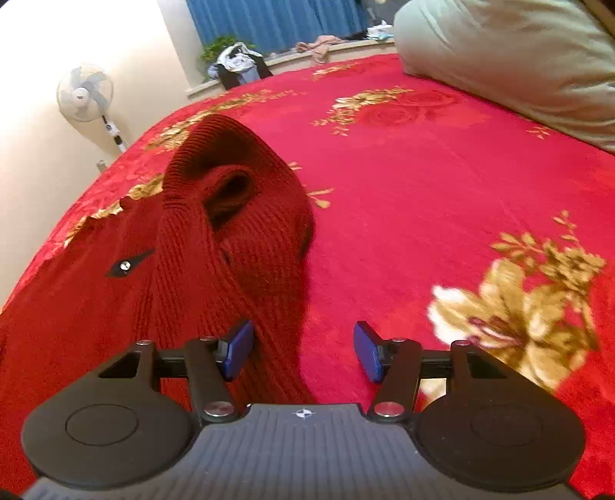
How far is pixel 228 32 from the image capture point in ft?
5.915

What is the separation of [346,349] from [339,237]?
112 millimetres

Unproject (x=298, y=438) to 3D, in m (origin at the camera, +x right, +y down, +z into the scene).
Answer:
(-0.001, 0.036, 0.049)

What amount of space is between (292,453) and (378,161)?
0.356 metres

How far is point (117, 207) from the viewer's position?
0.503 meters

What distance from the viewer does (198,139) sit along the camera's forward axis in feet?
0.745

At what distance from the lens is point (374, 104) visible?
0.544 metres

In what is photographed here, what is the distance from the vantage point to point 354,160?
36.6 cm

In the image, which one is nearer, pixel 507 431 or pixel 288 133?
pixel 507 431

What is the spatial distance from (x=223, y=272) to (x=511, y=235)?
0.780ft

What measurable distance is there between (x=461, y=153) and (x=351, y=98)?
15.28 inches

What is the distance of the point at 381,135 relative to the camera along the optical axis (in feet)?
1.342

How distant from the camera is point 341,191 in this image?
31.4 cm

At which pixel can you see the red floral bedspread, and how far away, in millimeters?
[423, 185], 290 millimeters

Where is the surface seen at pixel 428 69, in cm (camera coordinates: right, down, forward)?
(33.7, -50.9, 59.8)

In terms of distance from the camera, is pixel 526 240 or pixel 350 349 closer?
pixel 350 349

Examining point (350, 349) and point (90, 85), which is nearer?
point (350, 349)

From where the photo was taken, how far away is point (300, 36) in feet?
6.084
